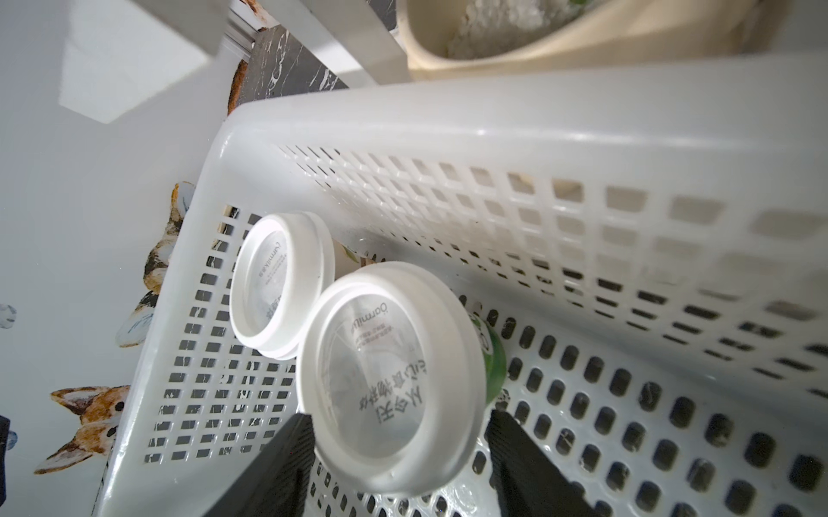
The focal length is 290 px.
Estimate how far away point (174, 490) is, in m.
0.190
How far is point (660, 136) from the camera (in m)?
0.045
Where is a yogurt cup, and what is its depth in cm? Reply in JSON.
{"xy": [421, 421], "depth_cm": 8.7}
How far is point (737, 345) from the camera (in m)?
0.083
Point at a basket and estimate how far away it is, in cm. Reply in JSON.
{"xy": [616, 219], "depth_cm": 6.4}
